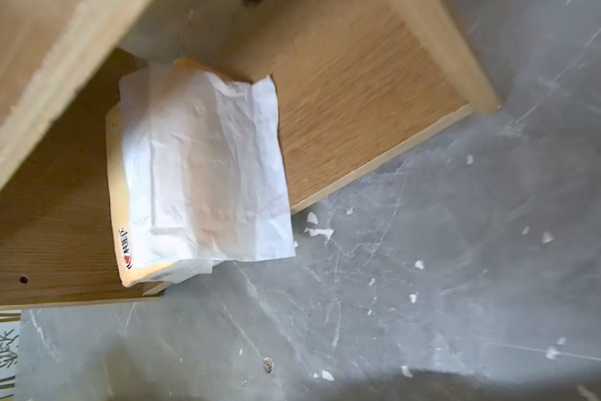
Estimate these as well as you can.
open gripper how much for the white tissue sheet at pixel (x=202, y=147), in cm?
9.7

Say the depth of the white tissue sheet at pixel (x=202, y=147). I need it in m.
0.238

